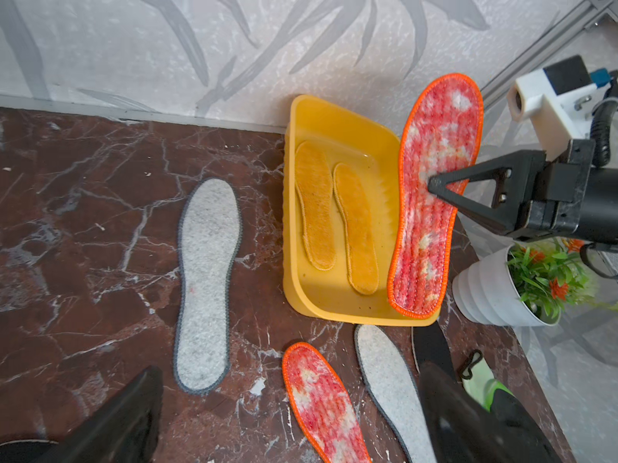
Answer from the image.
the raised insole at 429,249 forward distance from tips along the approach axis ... 6.6 in
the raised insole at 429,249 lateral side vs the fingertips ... Right
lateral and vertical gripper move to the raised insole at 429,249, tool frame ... 5.5 in right / 1.9 in down
